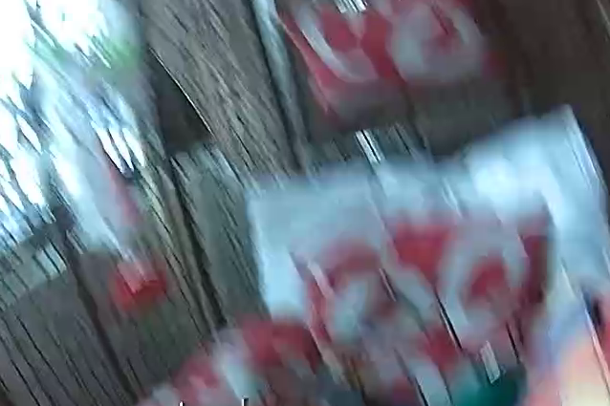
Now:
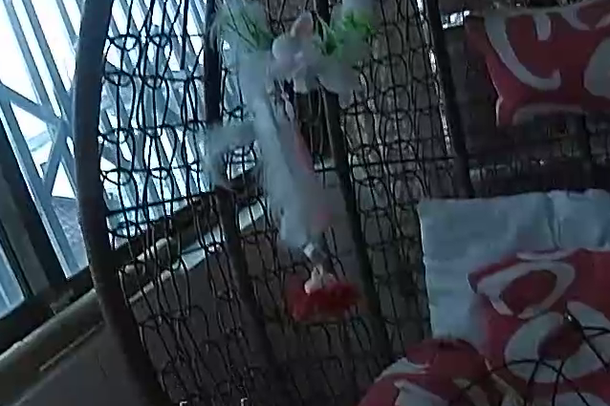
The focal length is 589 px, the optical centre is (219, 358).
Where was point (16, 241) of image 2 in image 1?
out of view
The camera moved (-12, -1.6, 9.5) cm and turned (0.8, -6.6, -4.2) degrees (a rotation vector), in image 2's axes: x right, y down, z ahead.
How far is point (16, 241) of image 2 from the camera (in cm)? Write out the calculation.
In image 1: out of view, so can't triangulate
Estimated depth ≈ 78.3 cm
